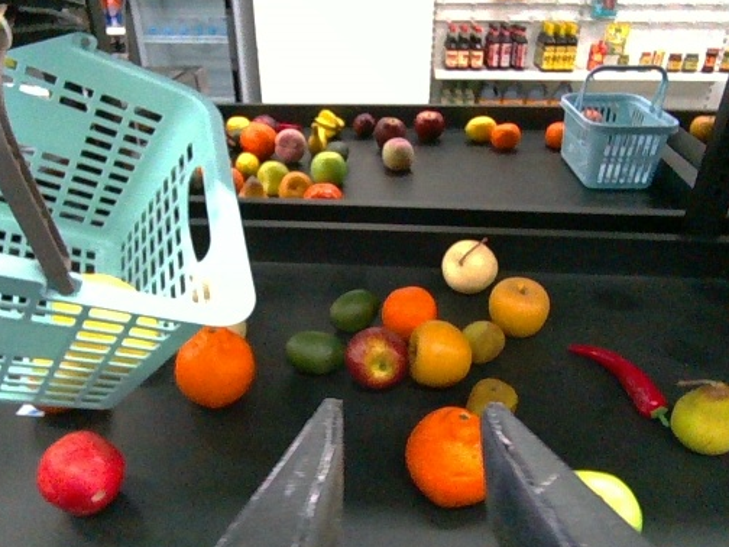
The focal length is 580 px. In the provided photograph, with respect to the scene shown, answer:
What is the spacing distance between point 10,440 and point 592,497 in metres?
0.765

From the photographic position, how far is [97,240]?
60.6cm

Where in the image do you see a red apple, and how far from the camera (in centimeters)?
(378, 358), 71.8 centimeters

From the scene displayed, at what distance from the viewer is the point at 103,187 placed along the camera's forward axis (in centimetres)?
57.7

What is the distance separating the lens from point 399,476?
0.622 metres

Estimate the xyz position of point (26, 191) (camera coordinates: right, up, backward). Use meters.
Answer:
(-0.155, 0.037, -0.263)

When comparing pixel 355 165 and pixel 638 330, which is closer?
pixel 638 330

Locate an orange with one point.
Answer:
(447, 456)

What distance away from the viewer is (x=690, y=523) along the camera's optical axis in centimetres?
56.9

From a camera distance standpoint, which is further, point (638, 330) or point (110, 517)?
point (638, 330)

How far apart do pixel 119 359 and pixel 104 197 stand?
0.231 meters

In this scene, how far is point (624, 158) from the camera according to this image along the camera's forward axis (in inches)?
55.55

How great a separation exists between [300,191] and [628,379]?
787mm

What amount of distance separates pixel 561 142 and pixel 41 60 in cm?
147.0

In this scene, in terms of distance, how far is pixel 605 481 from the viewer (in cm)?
54.2

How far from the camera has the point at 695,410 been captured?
2.117 ft

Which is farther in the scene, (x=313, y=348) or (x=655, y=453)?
(x=313, y=348)

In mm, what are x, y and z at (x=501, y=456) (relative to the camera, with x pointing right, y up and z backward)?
(20, -27, -85)

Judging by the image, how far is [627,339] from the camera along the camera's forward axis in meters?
0.856
